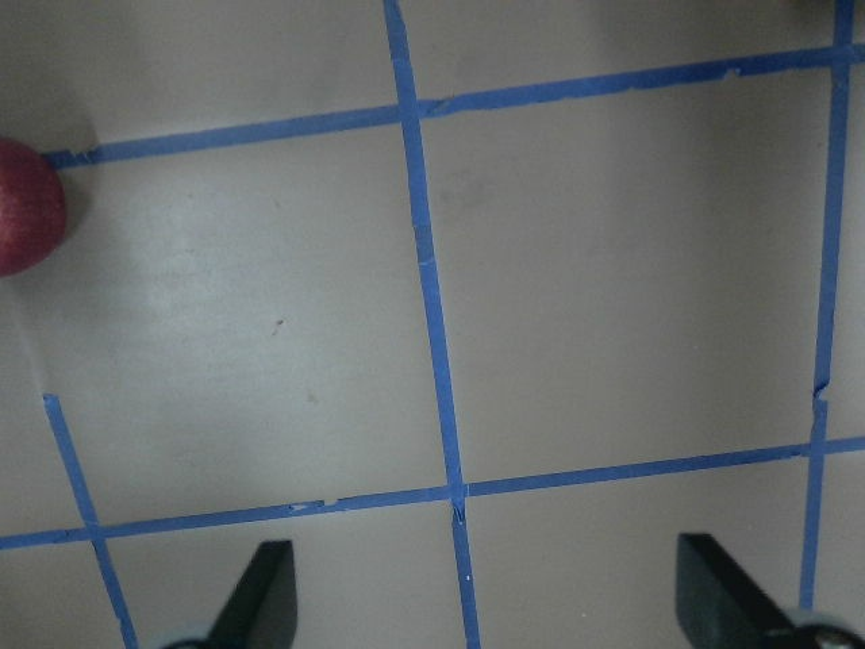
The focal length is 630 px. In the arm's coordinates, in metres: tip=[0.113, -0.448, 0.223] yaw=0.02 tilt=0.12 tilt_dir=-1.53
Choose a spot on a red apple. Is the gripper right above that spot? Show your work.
Red apple: pixel (31, 189)
Going straight down, the gripper lands at: (454, 332)
Error right in the image ≈ -0.215 m
Error up in the image ≈ 0.090 m
Image right, in the arm's axes = (cos(yaw), sin(yaw)) = (cos(0.02), sin(0.02)) = (1.000, 0.020)
Image up, in the arm's axes = (-sin(yaw), cos(yaw)) = (-0.020, 1.000)
Move = error right · image right + error up · image up = -0.215 · (1.000, 0.020) + 0.090 · (-0.020, 1.000) = (-0.217, 0.086) m
Goal = tip + move = (0.113, -0.448) + (-0.217, 0.086) = (-0.104, -0.362) m
Length of the move = √((-0.217)² + 0.086²) = 0.233 m
Lined up (within 0.02 m)? 0.233 ≥ 0.02, so no
